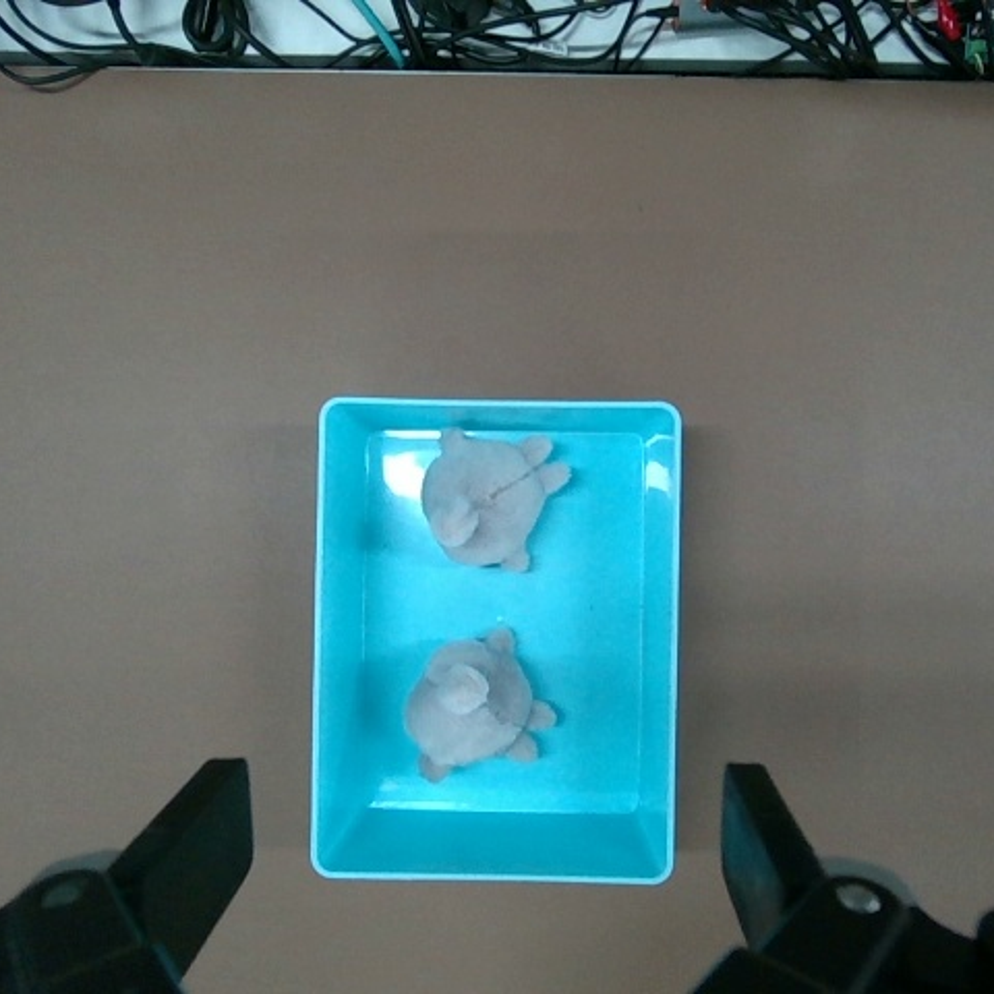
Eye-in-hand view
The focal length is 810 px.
1. what in-plane offset gets the end effector aligned with the plush at pixel (485, 487) in the wrist cam view
2.8 cm left and 3.8 cm up
2. What's the along-axis gap between the gripper tips and the plush at pixel (485, 487)?
roughly 43.4 cm
